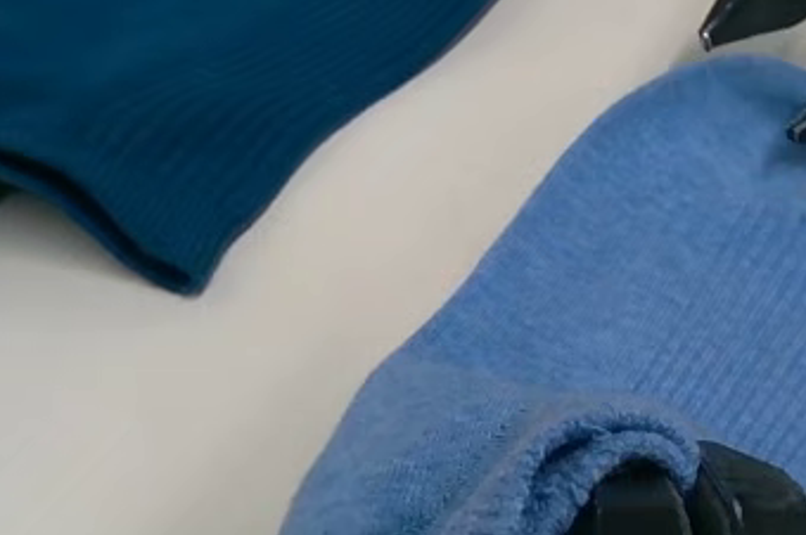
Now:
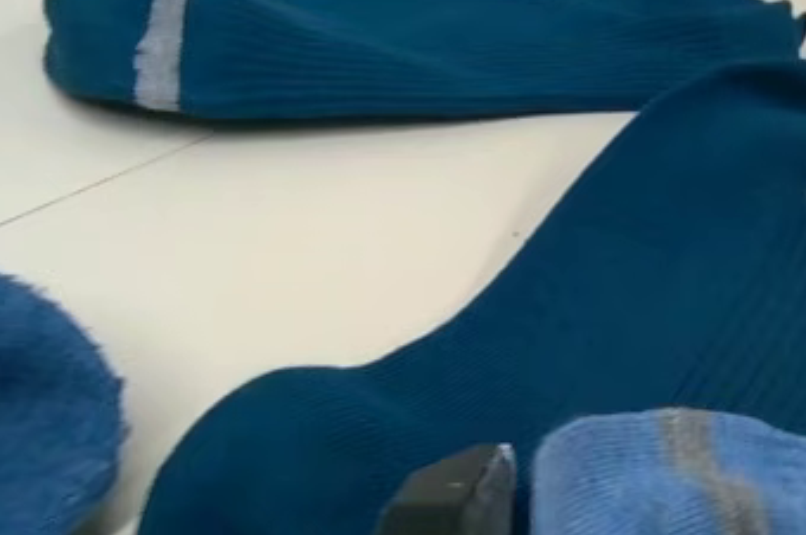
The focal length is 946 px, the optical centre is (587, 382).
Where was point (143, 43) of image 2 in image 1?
out of view
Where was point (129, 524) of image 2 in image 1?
out of view
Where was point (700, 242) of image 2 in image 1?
[197, 19]
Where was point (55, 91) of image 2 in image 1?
out of view
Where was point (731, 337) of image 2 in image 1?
[204, 95]
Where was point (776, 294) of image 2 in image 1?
[258, 62]
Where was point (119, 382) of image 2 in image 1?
out of view
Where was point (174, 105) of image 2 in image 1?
out of view
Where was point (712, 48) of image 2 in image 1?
out of view
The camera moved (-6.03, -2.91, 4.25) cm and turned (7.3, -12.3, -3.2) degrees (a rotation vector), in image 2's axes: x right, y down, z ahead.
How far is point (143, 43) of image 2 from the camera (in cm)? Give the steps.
Same point in image 1: out of view, so can't triangulate
Depth ≈ 21.2 cm
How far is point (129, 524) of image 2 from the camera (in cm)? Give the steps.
Same point in image 1: out of view, so can't triangulate
Depth ≈ 13.4 cm
